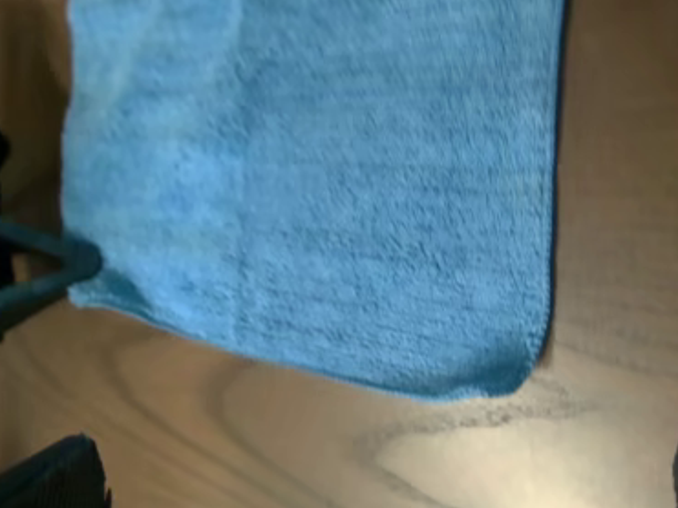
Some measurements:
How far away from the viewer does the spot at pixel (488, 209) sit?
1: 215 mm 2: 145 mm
1
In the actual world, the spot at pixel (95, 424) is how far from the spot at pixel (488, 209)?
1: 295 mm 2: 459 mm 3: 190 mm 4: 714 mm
1
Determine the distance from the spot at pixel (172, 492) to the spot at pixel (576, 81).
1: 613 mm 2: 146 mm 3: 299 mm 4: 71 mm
3
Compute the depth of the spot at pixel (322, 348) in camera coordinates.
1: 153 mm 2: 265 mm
2
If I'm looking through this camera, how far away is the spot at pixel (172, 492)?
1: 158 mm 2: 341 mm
2
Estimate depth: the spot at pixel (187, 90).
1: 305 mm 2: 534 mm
1
